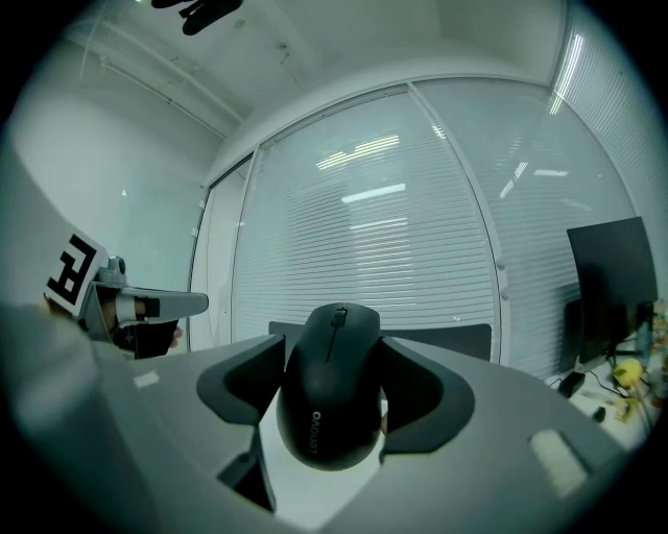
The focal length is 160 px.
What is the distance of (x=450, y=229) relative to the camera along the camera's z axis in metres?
0.434

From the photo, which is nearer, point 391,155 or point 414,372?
point 414,372

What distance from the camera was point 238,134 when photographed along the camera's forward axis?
1.416 metres

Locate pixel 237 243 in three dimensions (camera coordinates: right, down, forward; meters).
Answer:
(-0.605, -0.103, 0.900)

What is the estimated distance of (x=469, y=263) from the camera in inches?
15.42

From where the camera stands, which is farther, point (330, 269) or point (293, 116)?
point (293, 116)

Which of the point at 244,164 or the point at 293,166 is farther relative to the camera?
the point at 244,164

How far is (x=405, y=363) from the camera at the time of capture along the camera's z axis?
0.073m

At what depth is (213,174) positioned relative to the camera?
1402 millimetres

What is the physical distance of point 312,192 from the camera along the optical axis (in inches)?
28.12

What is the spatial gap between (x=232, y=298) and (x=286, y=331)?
1.577ft

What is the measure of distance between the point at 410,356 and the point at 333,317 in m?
0.054

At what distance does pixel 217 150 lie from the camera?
1.612 metres

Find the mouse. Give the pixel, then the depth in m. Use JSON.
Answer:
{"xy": [331, 402], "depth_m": 0.073}

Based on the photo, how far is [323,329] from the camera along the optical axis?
0.332 ft

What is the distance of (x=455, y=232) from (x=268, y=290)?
0.784 metres

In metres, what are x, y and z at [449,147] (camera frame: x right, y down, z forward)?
(0.471, -0.458, 0.472)

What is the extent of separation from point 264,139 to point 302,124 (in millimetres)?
357
